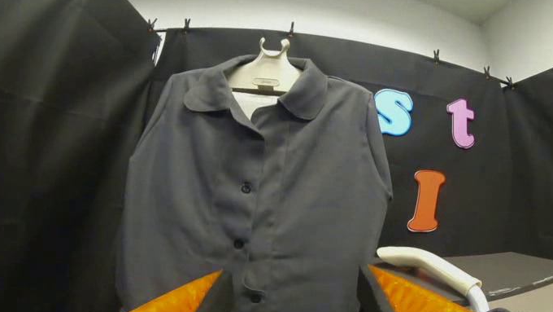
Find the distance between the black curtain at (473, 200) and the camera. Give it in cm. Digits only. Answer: 106.4
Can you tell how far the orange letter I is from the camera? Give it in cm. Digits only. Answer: 104.8
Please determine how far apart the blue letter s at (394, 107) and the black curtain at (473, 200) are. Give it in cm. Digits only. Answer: 64.0
